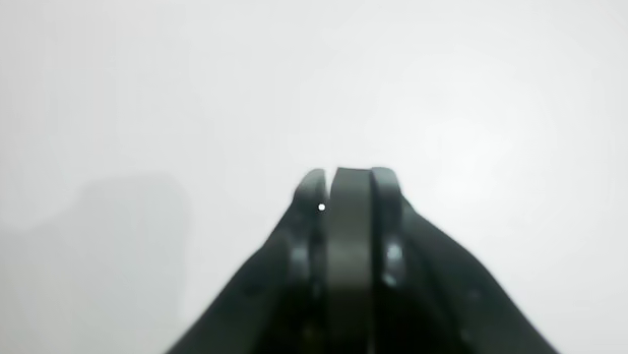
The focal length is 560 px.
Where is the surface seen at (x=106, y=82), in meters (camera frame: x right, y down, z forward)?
(-0.080, -0.036, 0.241)

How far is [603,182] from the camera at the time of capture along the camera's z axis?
204 millimetres

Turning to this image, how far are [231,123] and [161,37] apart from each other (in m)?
0.044

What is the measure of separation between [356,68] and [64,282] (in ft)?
0.472

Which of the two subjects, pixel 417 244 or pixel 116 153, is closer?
pixel 417 244

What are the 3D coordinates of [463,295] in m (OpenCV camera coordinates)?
(0.022, 0.017, 0.079)

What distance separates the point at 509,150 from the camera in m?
0.212

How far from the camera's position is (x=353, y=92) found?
0.224 meters

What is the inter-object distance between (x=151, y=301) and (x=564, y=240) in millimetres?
165

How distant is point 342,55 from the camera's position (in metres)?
0.226

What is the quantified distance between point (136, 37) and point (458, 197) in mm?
142

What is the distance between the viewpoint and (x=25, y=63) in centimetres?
24.7

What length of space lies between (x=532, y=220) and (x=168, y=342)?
0.500 feet

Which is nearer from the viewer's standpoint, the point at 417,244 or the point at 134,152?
the point at 417,244

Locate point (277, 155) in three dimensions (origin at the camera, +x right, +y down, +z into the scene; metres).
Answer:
(-0.013, -0.008, 0.227)

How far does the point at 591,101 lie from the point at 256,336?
7.26 inches

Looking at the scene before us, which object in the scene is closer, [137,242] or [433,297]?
[433,297]

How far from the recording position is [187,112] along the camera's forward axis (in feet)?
0.769

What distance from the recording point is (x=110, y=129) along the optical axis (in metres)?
0.239

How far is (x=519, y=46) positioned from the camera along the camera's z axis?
215mm

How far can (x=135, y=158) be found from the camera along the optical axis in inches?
9.28
